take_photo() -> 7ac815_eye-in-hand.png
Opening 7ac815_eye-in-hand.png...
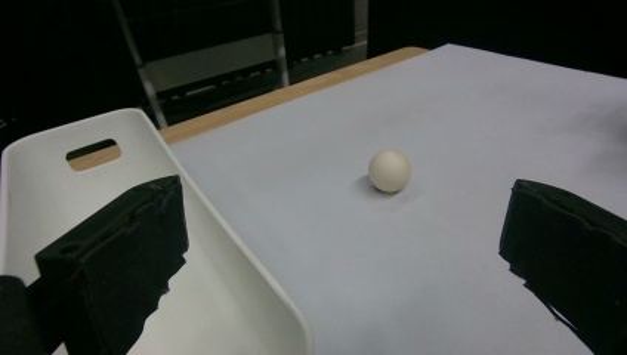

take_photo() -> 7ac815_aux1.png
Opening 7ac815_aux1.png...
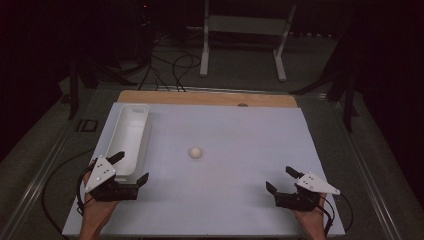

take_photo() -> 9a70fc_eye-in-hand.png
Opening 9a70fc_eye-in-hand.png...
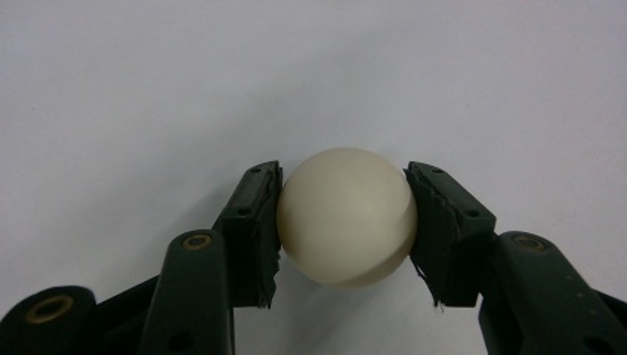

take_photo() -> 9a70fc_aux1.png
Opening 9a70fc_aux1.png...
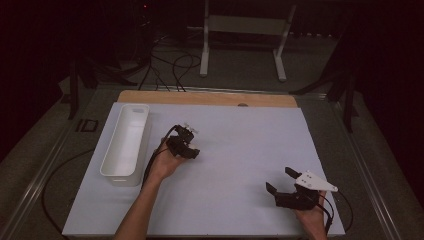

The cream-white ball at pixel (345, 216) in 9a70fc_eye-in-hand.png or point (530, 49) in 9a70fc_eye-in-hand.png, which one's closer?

Looking at point (530, 49) in 9a70fc_eye-in-hand.png and the cream-white ball at pixel (345, 216) in 9a70fc_eye-in-hand.png, what sits nearer the lens is the cream-white ball at pixel (345, 216) in 9a70fc_eye-in-hand.png.

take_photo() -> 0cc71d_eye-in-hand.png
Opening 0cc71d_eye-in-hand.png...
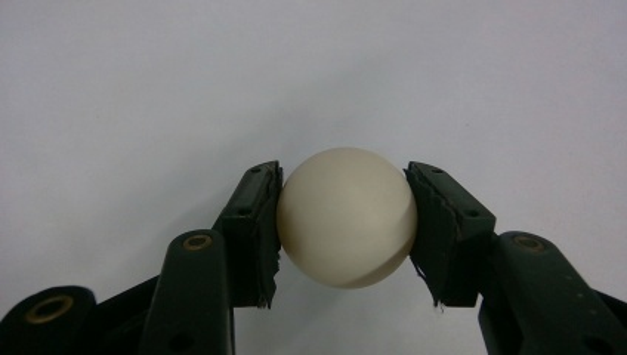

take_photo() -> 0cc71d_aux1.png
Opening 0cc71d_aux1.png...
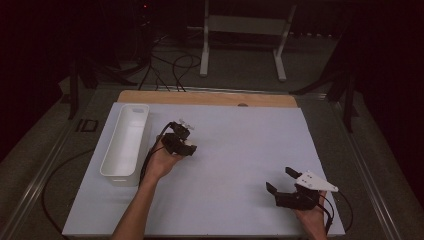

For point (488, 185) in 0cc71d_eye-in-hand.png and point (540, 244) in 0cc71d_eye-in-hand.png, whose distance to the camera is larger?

Ranking point (488, 185) in 0cc71d_eye-in-hand.png and point (540, 244) in 0cc71d_eye-in-hand.png by depth, the farther comes out as point (488, 185) in 0cc71d_eye-in-hand.png.

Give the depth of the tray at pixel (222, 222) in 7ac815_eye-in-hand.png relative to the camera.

The distance between the lens and the tray at pixel (222, 222) in 7ac815_eye-in-hand.png is 0.157 meters.

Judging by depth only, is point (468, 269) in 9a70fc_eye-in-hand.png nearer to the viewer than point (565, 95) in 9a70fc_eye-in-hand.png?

Yes.

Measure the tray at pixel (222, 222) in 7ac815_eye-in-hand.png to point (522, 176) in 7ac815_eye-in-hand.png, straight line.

The distance from the tray at pixel (222, 222) in 7ac815_eye-in-hand.png to point (522, 176) in 7ac815_eye-in-hand.png is 0.300 meters.

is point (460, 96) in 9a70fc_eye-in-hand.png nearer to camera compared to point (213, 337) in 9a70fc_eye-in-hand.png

No.

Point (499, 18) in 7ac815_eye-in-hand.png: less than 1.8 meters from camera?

Yes.

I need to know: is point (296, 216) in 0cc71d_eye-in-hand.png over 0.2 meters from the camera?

No.

